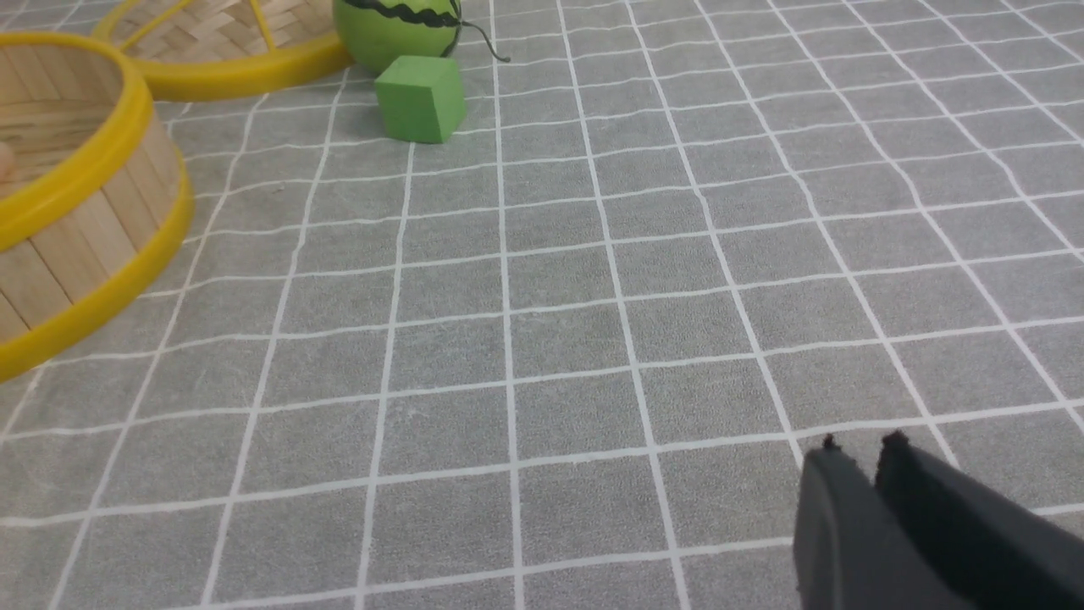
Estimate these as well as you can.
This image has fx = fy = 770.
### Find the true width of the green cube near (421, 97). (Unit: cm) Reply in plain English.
The width of the green cube near (421, 97) is 4.9cm.

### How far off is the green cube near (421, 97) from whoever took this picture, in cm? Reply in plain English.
By my estimate, the green cube near (421, 97) is 41.6cm from the camera.

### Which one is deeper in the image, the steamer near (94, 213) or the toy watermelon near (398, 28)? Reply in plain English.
Ranking the toy watermelon near (398, 28) and the steamer near (94, 213) by depth, the farther comes out as the toy watermelon.

